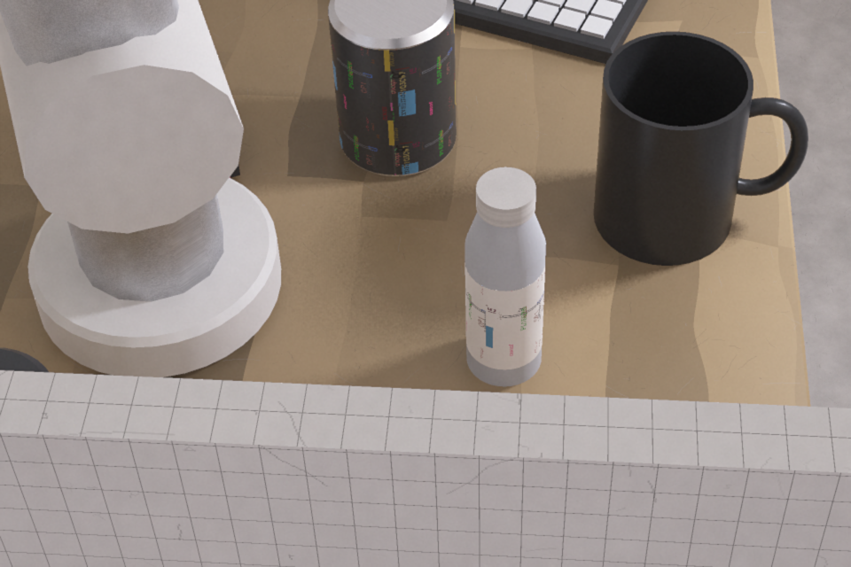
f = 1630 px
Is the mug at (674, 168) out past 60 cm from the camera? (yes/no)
Yes.
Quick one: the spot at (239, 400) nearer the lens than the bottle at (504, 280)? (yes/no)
Yes.
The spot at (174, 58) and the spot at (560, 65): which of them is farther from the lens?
spot at (560, 65)
